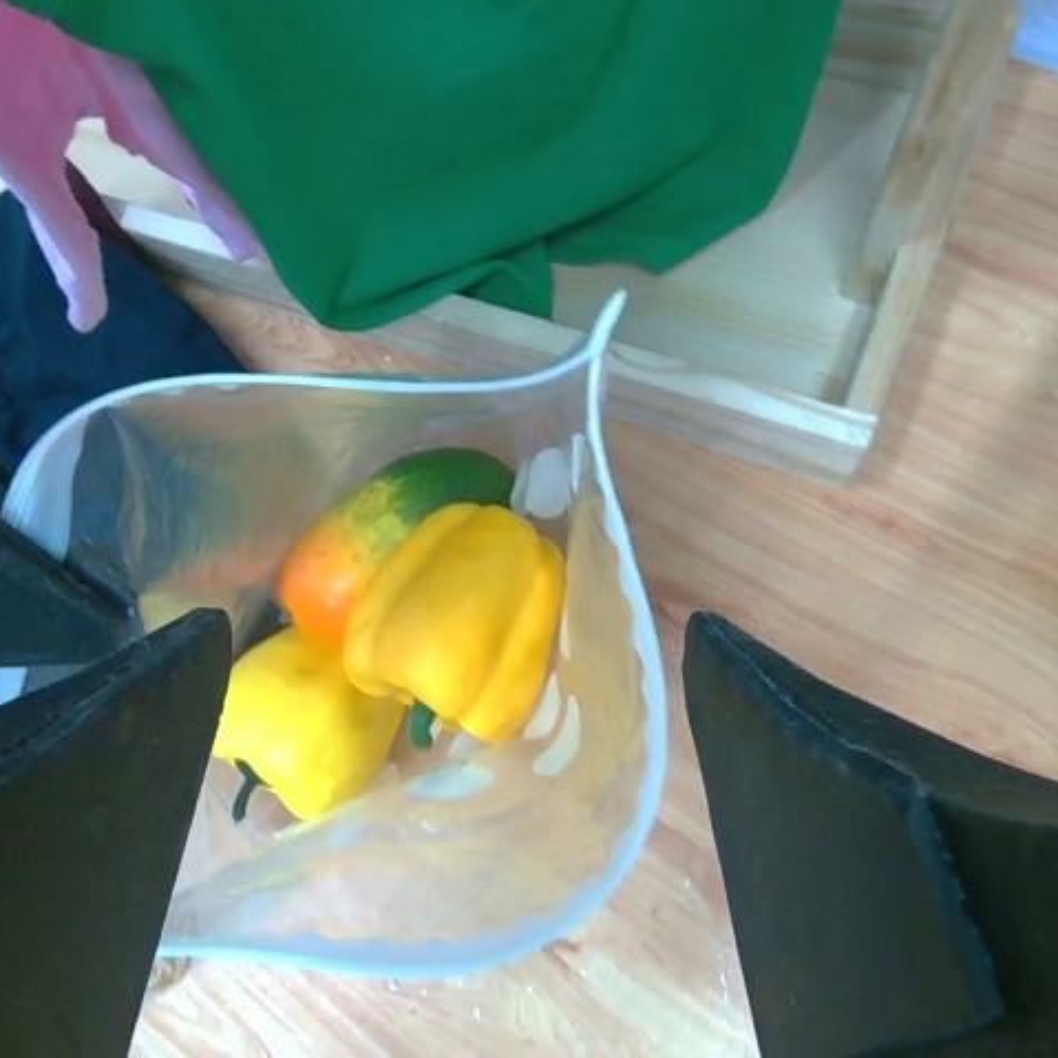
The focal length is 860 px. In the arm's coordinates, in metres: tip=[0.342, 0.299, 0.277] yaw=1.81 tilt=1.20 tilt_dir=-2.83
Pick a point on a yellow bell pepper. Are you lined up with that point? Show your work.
Yellow bell pepper: pixel (456, 621)
Spot straight below the gripper: (554, 726)
Error right in the image ≈ -0.031 m
Error up in the image ≈ 0.033 m
Image right, in the arm's axes = (cos(yaw), sin(yaw)) = (cos(1.81), sin(1.81)) = (-0.237, 0.972)
Image up, in the arm's axes = (-sin(yaw), cos(yaw)) = (-0.972, -0.237)
Move = error right * image right + error up * image up = -0.031 * (-0.237, 0.972) + 0.033 * (-0.972, -0.237) = (-0.025, -0.038) m
Goal = tip + move = (0.342, 0.299) + (-0.025, -0.038) = (0.317, 0.261) m
Length of the move = sqrt((-0.025)^2 + (-0.038)^2) = 0.045 m
Lined up (within 0.02 m)? 0.045 >= 0.02, so no
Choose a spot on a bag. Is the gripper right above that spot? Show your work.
Bag: pixel (175, 489)
Spot straight below the gripper: (554, 726)
Error right in the image ≈ -0.078 m
Error up in the image ≈ 0.046 m
Image right, in the arm's axes = (cos(yaw), sin(yaw)) = (cos(1.81), sin(1.81)) = (-0.237, 0.972)
Image up, in the arm's axes = (-sin(yaw), cos(yaw)) = (-0.972, -0.237)
Move = error right * image right + error up * image up = -0.078 * (-0.237, 0.972) + 0.046 * (-0.972, -0.237) = (-0.026, -0.087) m
Goal = tip + move = (0.342, 0.299) + (-0.026, -0.087) = (0.316, 0.212) m
Length of the move = sqrt((-0.026)^2 + (-0.087)^2) = 0.091 m
Lined up (within 0.02 m)? 0.091 >= 0.02, so no
